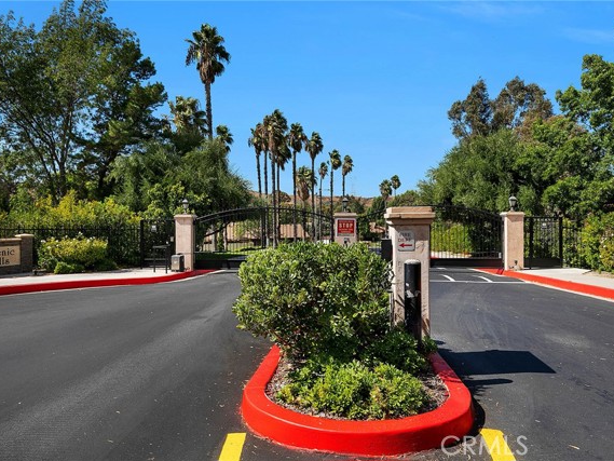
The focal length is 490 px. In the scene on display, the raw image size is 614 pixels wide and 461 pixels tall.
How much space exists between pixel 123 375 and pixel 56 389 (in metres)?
0.72

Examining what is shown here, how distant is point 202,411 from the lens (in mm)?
4555

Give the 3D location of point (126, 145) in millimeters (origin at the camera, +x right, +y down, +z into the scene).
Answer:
(-12608, -5966, 34307)

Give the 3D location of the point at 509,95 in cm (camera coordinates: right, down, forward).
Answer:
(2097, -1394, 4971)

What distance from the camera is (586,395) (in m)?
4.84

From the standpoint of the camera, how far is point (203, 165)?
1231 inches

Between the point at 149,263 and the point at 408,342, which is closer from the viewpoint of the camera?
the point at 408,342

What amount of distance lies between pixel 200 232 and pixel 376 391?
73.5ft

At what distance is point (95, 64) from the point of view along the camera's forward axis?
95.8 feet

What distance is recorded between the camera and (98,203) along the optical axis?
946 inches

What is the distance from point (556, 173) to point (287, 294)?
2326cm

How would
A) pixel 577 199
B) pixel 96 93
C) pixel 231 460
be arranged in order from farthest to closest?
pixel 96 93 → pixel 577 199 → pixel 231 460

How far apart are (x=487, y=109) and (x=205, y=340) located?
49.0m

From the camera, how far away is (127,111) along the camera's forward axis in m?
34.0

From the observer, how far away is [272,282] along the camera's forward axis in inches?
181

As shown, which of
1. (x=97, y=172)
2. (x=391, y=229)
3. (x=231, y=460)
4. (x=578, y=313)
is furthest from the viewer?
(x=97, y=172)

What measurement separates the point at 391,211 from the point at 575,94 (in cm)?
2296

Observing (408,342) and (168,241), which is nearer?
(408,342)

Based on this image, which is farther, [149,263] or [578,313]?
[149,263]

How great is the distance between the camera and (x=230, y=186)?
103 ft

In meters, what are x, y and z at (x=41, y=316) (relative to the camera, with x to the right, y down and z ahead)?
(-5.27, 1.71, 9.77)

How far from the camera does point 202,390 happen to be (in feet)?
16.9

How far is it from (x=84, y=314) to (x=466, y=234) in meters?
22.9
